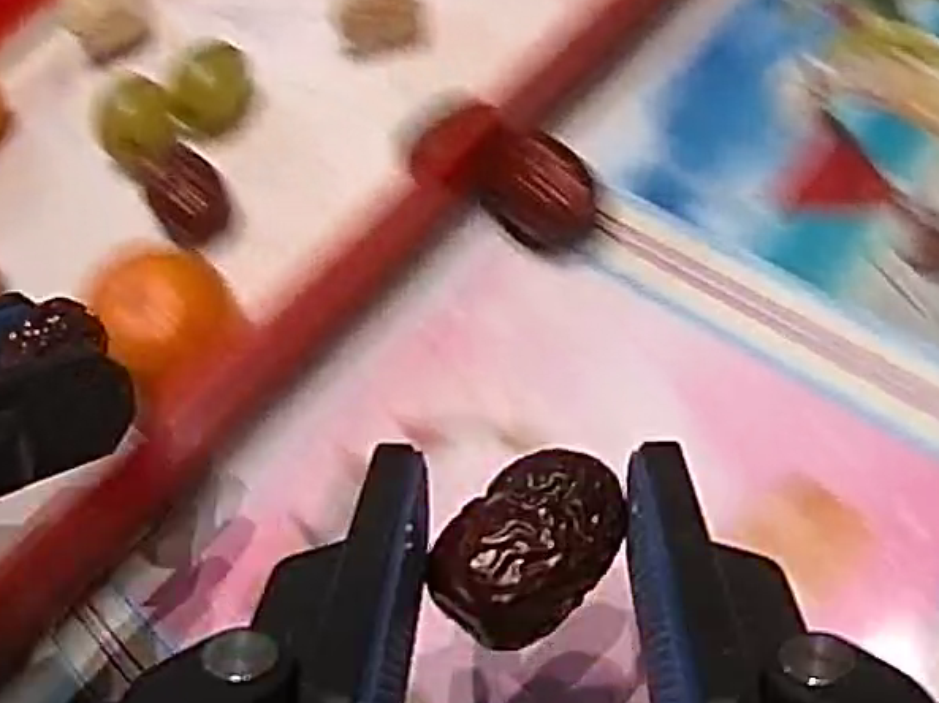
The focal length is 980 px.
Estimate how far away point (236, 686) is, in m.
0.073
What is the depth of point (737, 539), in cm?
17.3
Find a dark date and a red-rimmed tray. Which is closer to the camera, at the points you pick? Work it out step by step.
Dark date: at (509, 570), depth ~ 10.8 cm
Red-rimmed tray: at (350, 163), depth ~ 25.1 cm
Depths: 10.8 < 25.1
Closer: dark date
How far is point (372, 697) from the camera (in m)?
0.076
